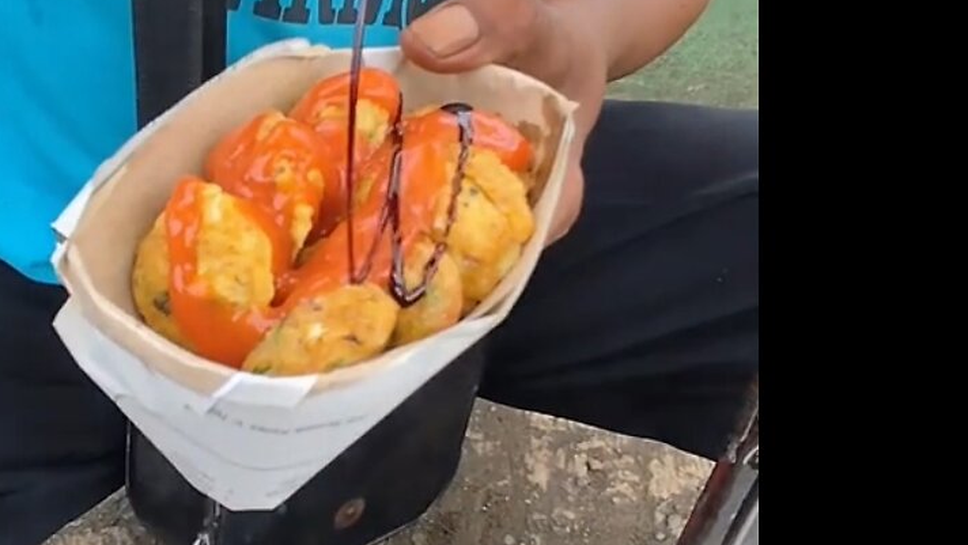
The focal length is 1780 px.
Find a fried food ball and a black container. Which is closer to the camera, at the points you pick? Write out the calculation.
Fried food ball: pixel (214, 276), depth ≈ 51.4 cm
Black container: pixel (322, 502), depth ≈ 74.2 cm
Compare the depths: 51.4 < 74.2
Closer to the camera: fried food ball
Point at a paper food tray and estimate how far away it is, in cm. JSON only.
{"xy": [230, 402], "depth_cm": 49.7}
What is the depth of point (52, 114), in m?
0.708
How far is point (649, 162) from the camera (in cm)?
75.5
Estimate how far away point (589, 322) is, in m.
0.745
